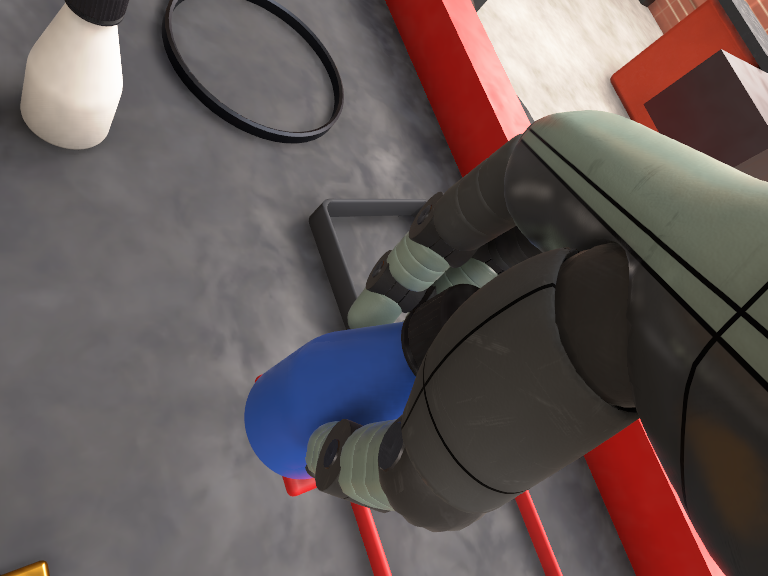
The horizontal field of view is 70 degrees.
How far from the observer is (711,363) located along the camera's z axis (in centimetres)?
6.7

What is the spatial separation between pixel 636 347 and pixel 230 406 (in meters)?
0.31

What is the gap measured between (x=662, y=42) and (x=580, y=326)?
3.87 meters

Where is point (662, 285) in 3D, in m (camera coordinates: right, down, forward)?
(0.039, 0.000, 0.077)

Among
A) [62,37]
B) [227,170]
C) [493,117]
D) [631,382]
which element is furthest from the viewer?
[493,117]

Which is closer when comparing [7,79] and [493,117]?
[7,79]

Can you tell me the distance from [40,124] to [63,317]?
125 mm

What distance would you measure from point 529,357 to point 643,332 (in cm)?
2.0

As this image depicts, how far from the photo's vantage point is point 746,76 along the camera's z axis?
26.08 inches

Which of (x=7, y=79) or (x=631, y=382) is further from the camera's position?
(x=7, y=79)

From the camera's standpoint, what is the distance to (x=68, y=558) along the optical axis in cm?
27.4

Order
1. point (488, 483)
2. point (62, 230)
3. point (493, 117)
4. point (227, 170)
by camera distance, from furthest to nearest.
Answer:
point (493, 117)
point (227, 170)
point (62, 230)
point (488, 483)

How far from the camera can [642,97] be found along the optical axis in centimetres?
339.6

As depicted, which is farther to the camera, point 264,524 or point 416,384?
point 264,524

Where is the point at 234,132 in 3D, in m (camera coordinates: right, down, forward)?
(-0.123, -0.128, 0.452)

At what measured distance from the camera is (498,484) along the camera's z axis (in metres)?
0.11

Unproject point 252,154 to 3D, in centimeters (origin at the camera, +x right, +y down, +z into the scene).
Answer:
(-10.9, -11.0, 45.3)

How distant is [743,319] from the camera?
0.219 feet

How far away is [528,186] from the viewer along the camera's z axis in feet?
0.41

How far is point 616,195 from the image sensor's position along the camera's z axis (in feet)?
0.32

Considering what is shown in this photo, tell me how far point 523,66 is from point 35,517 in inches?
119.72

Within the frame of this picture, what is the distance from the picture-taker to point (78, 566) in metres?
0.28
